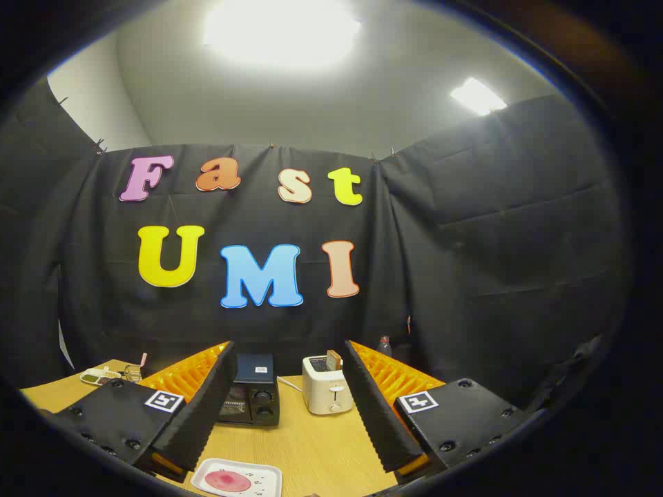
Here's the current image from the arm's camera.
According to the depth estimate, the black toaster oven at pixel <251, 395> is 0.342m from the camera.
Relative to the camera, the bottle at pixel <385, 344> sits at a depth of 0.613m.
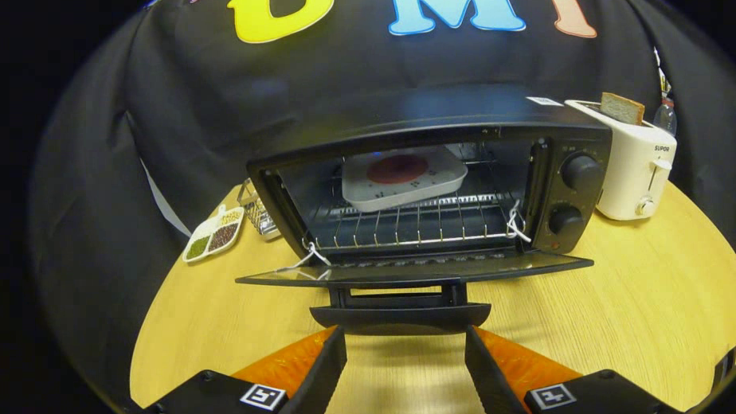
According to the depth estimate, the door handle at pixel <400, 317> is 0.138m from the camera.
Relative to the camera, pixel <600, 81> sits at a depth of 0.433m.
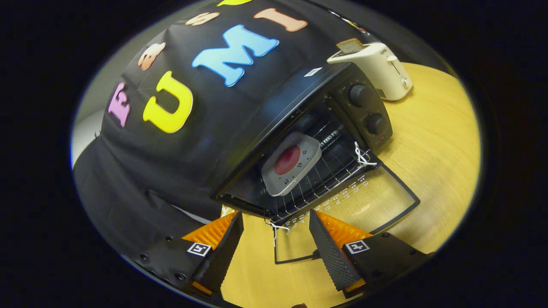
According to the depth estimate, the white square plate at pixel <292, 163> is 0.271m from the camera.
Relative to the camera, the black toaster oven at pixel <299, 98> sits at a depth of 0.148m.
